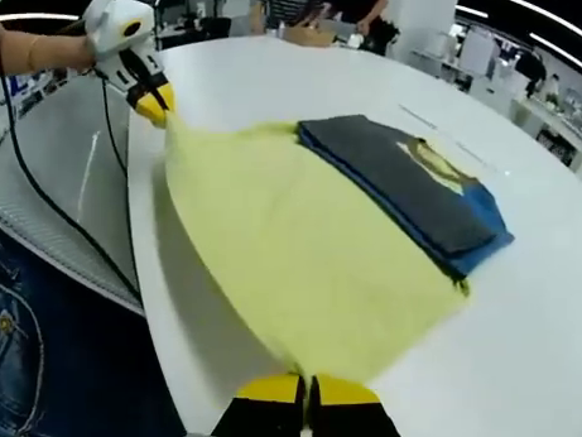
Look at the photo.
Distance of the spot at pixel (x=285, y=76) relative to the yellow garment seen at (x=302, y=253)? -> 60.8 cm
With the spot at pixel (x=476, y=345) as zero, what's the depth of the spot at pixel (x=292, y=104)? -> 32.6 cm
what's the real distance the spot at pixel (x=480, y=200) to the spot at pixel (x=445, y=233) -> 12.4 cm
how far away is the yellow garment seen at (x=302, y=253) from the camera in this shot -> 23.1 cm
